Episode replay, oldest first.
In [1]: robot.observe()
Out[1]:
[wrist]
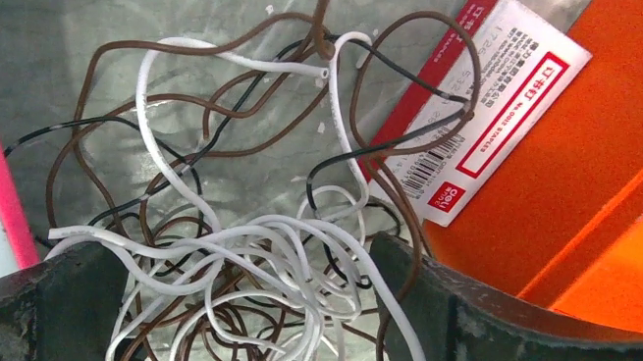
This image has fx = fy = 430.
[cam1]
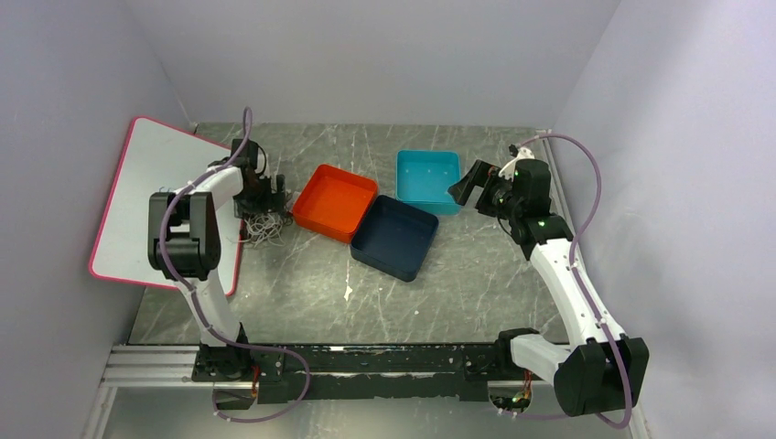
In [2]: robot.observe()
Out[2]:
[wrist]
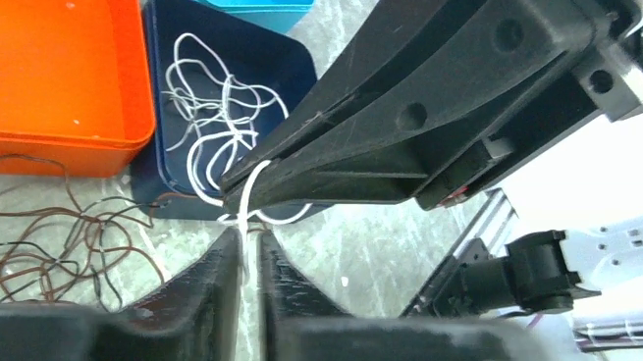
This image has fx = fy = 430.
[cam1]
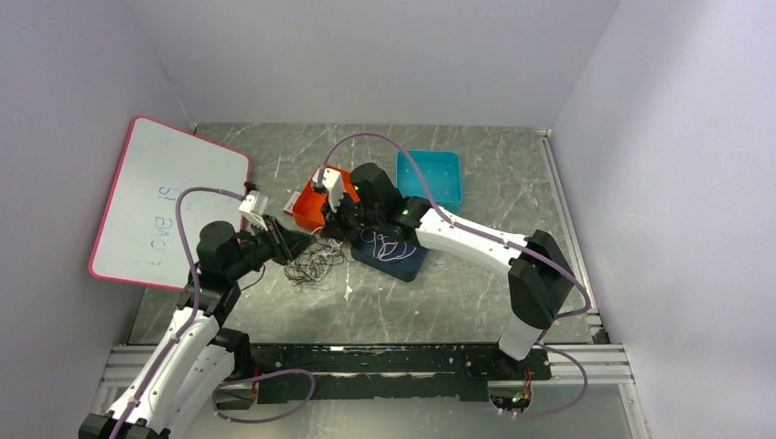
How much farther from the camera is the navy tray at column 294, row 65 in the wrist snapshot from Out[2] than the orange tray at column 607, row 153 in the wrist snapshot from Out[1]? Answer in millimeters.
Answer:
350 mm
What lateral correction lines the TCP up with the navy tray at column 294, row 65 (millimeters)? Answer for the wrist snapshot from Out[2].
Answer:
34 mm to the right
